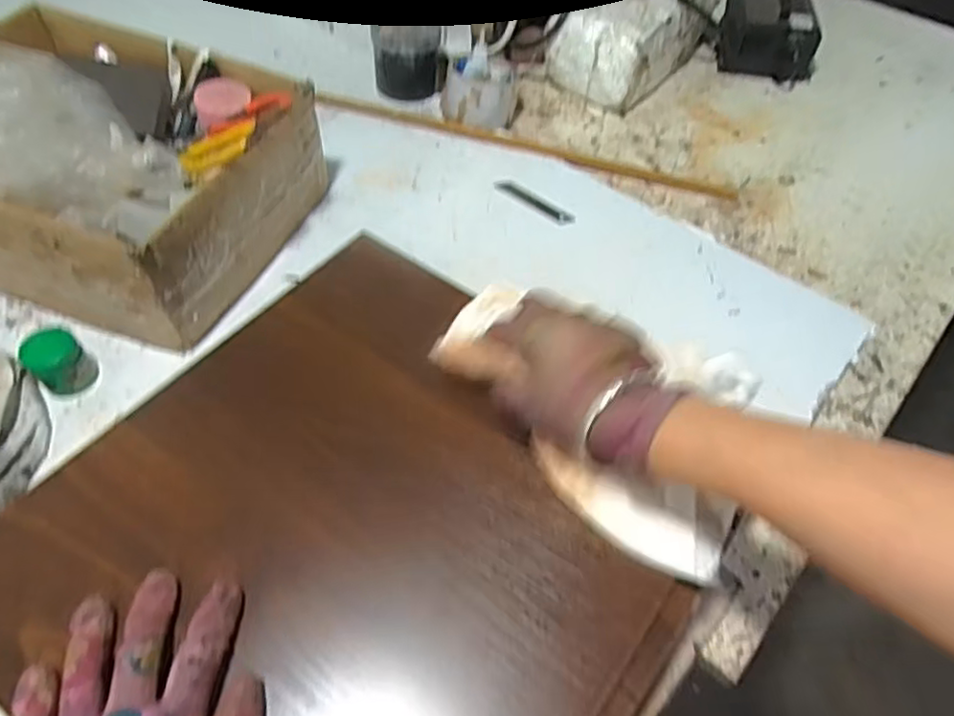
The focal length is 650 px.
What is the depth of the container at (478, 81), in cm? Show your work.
Endpoints: (482, 32), (482, 129)
Real span ≈ 11.4 cm
Span in pixels = 129 − 32 = 97 px
Distance from the camera = focal length × real span ÷ span in pixels = 650 × 11.4 ÷ 97 = 76.4 cm
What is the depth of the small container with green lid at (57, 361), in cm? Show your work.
Endpoints: (29, 334), (85, 389)
Real span ≈ 6.2 cm
Span in pixels = √((85 − 29)² + (389 − 334)²) = 78 px
Distance from the camera = focal length × real span ÷ span in pixels = 650 × 6.2 ÷ 78 = 51.7 cm
